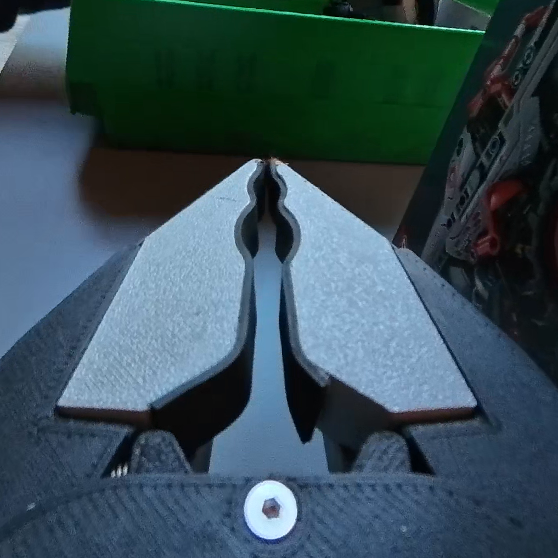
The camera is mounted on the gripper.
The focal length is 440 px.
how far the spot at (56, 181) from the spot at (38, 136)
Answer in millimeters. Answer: I'd say 53 mm.
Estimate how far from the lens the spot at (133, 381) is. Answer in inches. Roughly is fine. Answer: Roughly 3 in.
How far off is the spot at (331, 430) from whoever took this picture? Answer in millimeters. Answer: About 78 mm.
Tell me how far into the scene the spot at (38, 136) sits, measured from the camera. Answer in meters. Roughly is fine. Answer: The camera is 0.28 m from the spot at (38, 136).
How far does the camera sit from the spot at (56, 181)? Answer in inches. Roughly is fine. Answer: Around 10 in.
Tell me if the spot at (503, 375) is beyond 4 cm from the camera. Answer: Yes.
